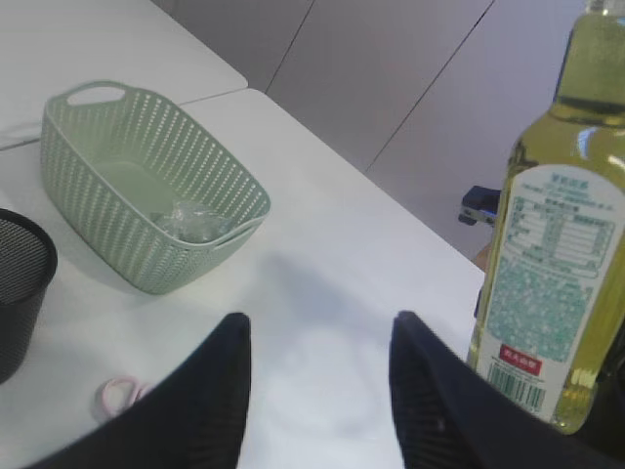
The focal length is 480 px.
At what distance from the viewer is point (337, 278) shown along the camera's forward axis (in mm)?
618

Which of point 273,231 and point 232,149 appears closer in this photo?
point 273,231

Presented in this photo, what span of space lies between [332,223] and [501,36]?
0.77 m

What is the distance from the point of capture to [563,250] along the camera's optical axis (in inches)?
7.53

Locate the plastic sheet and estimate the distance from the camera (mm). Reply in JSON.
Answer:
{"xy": [190, 221], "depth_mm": 496}

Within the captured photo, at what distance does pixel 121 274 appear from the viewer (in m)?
0.45

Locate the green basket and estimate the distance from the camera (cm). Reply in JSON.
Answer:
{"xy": [118, 111], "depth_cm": 52.3}

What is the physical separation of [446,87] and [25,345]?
1.16 meters

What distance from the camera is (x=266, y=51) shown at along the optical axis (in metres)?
1.42

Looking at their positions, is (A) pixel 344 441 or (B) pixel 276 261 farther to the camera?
(B) pixel 276 261

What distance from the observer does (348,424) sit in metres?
0.47

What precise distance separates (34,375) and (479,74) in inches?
46.02

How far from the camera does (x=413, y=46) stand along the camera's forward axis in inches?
49.44

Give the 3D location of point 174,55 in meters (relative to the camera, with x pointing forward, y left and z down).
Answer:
(0.821, 0.237, -0.277)

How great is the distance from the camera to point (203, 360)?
0.09m

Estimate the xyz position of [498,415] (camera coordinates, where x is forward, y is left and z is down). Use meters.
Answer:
(0.075, -0.028, 0.030)

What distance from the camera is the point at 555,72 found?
3.788ft

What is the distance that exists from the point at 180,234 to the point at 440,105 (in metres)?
0.98

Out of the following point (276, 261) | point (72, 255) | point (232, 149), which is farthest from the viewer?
point (232, 149)
